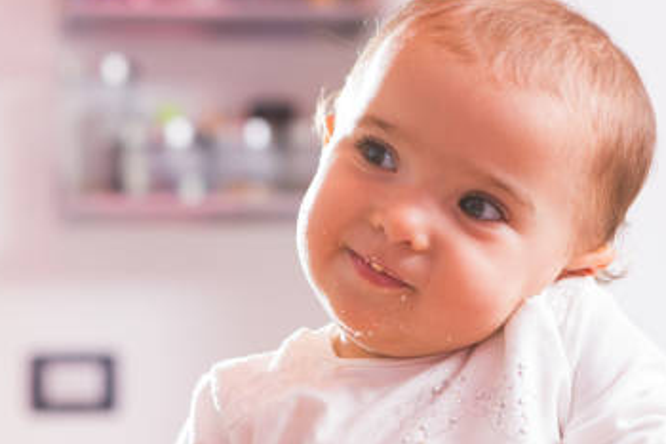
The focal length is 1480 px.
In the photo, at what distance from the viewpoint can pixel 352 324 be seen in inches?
28.8

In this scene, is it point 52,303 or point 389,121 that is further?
point 52,303

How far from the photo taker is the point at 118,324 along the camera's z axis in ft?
8.66

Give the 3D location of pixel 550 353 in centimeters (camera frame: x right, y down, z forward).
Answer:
(11, 7, 75)

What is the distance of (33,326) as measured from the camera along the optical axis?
2609 millimetres

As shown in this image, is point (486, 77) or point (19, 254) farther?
point (19, 254)

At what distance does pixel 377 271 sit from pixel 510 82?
0.36ft

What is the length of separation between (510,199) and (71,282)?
2.00 metres

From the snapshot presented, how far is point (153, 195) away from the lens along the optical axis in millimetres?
2527

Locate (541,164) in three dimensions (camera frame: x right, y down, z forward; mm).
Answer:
(99, -27, 712)

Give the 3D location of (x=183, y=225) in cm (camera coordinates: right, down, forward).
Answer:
(-27, 1, 267)

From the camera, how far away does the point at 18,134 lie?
2.62 m

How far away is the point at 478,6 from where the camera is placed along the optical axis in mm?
733

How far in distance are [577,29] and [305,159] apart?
1843mm

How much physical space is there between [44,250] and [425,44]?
6.53 feet

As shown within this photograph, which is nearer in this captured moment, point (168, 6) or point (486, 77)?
point (486, 77)

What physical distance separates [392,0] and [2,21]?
2.27 ft

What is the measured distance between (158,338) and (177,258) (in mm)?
148

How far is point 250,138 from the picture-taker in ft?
8.34

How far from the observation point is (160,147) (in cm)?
253

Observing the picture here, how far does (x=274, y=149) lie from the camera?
102 inches
